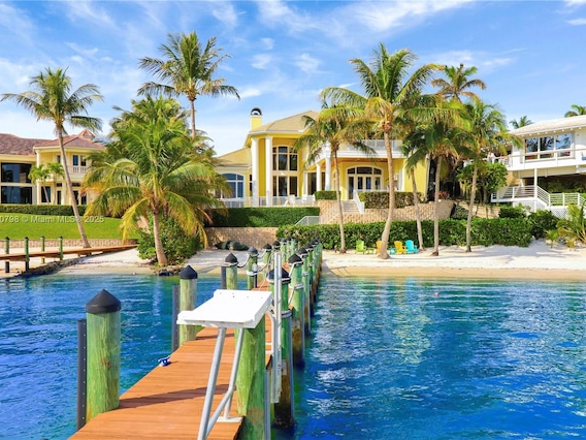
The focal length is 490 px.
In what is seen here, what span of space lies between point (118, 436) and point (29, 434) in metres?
3.58

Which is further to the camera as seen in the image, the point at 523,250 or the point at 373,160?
the point at 373,160

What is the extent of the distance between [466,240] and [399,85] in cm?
1043

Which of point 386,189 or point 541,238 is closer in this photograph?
point 541,238

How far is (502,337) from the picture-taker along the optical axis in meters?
12.0

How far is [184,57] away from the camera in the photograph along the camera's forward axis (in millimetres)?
36099

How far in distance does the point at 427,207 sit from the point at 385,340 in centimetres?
2312

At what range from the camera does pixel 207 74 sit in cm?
3660

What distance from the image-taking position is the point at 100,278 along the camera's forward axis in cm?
2239

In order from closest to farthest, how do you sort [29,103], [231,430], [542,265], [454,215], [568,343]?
[231,430] < [568,343] < [542,265] < [29,103] < [454,215]

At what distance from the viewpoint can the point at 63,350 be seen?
10929 millimetres

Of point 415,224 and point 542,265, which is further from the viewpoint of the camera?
point 415,224

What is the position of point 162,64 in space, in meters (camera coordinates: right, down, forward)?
(-9.78, -11.65, 36.73)

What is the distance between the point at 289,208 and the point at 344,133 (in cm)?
820

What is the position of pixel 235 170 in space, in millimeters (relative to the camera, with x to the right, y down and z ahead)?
(-4995, -4284, 42667)

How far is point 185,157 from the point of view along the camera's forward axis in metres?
24.5

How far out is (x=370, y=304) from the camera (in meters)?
16.0

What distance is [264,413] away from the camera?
4713mm

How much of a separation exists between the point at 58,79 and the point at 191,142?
334 inches

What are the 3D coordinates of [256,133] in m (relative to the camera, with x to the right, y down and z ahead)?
(-2.89, -6.82, 38.59)

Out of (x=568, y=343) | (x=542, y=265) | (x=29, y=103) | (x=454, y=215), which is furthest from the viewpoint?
(x=454, y=215)

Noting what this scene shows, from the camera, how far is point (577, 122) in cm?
3659

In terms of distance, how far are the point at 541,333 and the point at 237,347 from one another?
11128mm
